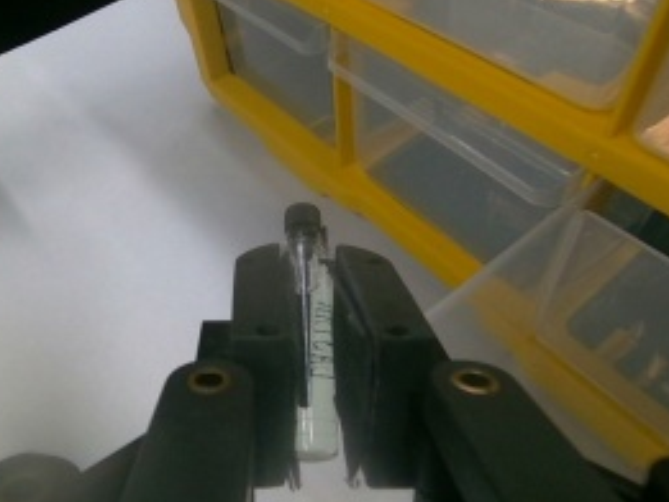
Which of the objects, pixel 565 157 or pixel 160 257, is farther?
pixel 160 257

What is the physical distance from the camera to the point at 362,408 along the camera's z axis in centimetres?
8.0

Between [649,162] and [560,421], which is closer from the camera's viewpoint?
[649,162]

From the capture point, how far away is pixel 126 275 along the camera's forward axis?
0.959 ft

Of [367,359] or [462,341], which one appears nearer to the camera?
[367,359]

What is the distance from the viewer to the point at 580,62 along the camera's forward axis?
0.164 m

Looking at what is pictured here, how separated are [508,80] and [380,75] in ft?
0.190

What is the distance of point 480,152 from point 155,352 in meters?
0.172

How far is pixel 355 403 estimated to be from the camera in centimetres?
8.2

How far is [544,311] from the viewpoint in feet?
0.708

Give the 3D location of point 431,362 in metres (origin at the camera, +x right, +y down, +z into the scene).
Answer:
(0.013, 0.015, 0.078)

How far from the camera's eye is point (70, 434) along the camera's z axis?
0.778 feet

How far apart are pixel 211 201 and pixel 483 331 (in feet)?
0.630

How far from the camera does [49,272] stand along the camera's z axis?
11.62 inches

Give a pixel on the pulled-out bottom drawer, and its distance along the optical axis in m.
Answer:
(639,323), 0.182 m

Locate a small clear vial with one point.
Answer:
(311, 336)

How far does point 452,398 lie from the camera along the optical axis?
6.8 centimetres

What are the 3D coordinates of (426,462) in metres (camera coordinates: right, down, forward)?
(0.012, 0.028, 0.075)

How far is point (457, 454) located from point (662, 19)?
122 millimetres
